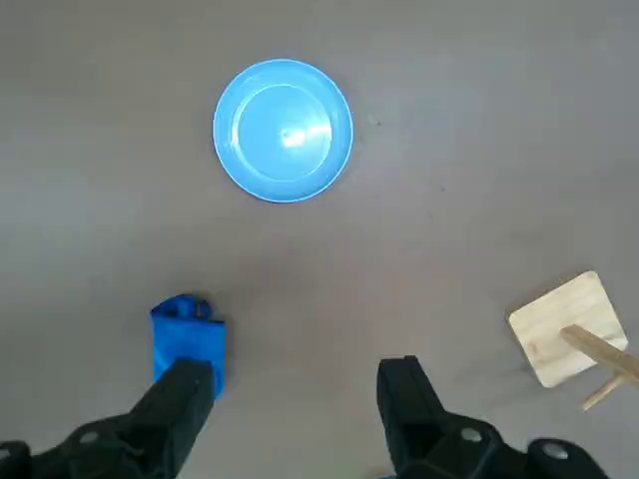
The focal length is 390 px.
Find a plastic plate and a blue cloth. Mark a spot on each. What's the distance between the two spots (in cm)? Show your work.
Plastic plate: at (282, 130), depth ≈ 56.4 cm
Blue cloth: at (186, 340), depth ≈ 58.5 cm
Offset in the image plane ≈ 34.7 cm
Depth offset = 58.5 - 56.4 = 2.1 cm
Straight-line distance = sqrt(offset in the image plane^2 + depth offset^2) = sqrt(34.7^2 + 2.1^2) = 34.8 cm
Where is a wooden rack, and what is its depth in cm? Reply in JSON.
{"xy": [571, 344], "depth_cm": 62.1}
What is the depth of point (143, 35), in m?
0.539
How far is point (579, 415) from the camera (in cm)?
68.2
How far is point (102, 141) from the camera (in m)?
0.564
